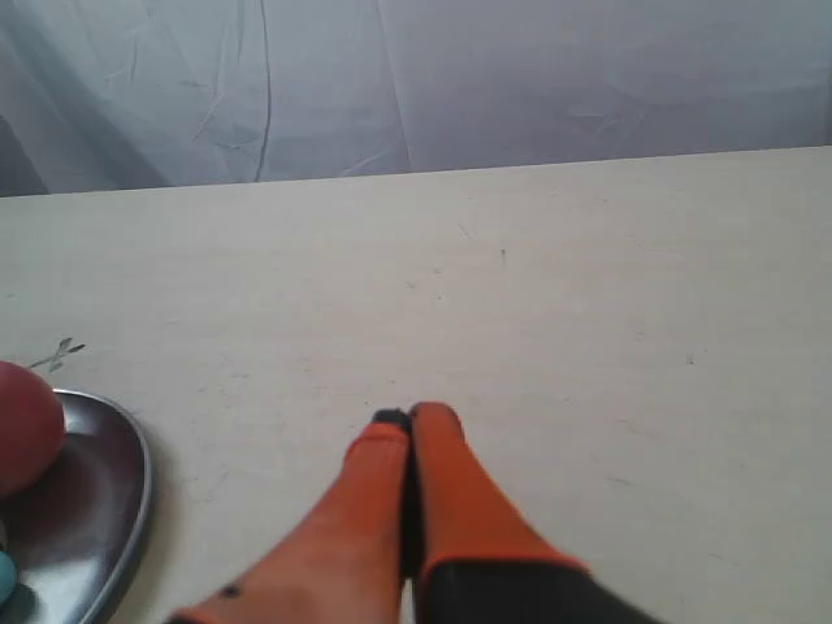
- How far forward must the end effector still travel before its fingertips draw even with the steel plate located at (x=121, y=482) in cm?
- 20.8 centimetres.
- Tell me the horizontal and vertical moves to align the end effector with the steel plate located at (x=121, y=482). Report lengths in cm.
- Left by 16.4 centimetres, then down by 16.3 centimetres.
